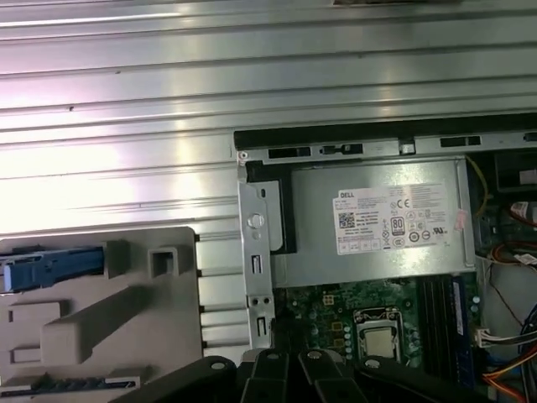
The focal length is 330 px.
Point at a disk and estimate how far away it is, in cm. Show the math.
Pixel: (50, 267)
Edges: (51, 250), (56, 283)
Span in the image = √((56 − 51)² + (283 − 250)²) = 33 px
Physical span ≈ 2.5 cm
Distance from the camera = focal length × physical span / span in the image = 330 × 2.5 / 33 = 25.0 cm
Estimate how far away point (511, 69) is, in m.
0.391
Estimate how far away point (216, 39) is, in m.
0.383
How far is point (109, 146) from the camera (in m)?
0.377
